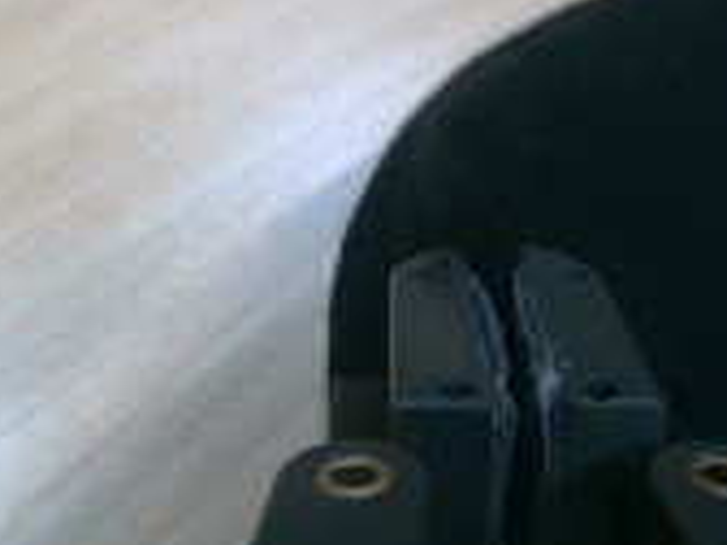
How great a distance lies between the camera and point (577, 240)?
0.155 meters

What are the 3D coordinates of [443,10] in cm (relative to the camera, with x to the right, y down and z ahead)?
(1.5, -5.0, 18.0)

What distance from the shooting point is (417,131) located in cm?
16.5

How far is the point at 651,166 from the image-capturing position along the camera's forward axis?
0.164 metres

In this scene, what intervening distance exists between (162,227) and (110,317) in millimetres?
17

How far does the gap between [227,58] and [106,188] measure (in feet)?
0.110

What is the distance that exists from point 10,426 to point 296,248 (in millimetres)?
50

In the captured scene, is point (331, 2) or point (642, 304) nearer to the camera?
point (642, 304)

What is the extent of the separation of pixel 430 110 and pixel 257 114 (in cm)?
3.1

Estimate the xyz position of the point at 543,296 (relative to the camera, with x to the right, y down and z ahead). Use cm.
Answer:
(1.7, 0.2, 8.9)

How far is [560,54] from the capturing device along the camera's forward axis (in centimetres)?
17.3

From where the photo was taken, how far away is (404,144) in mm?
163

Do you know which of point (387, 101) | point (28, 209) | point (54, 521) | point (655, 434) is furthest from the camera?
point (387, 101)

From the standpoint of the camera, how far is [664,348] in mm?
146

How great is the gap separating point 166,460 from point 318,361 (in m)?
0.027

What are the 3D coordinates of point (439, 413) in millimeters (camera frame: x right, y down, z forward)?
(6, 11, 75)

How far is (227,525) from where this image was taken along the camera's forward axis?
13.0cm

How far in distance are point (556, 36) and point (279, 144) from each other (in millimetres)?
58

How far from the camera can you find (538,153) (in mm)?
161

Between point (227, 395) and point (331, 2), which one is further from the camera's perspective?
point (331, 2)

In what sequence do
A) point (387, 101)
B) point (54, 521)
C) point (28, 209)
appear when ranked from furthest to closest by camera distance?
point (387, 101) → point (28, 209) → point (54, 521)

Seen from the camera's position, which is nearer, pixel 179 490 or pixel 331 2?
pixel 179 490

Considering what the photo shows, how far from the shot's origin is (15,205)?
0.147 metres
